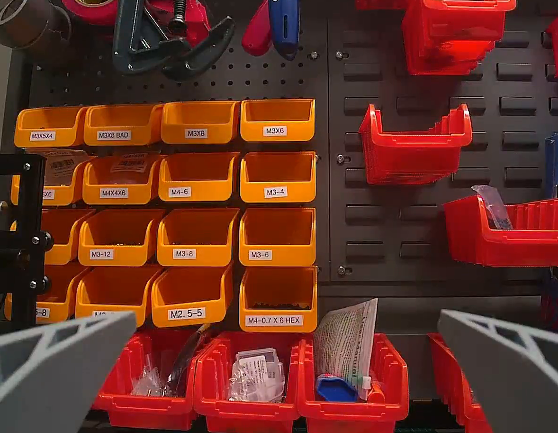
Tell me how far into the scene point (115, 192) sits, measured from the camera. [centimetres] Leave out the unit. 57
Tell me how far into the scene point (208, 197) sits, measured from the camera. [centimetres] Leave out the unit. 56
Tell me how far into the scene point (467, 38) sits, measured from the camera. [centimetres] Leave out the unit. 50
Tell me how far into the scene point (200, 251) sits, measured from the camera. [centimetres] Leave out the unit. 55
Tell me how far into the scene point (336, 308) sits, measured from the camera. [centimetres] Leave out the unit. 62
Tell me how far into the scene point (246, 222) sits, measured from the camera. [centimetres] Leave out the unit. 60
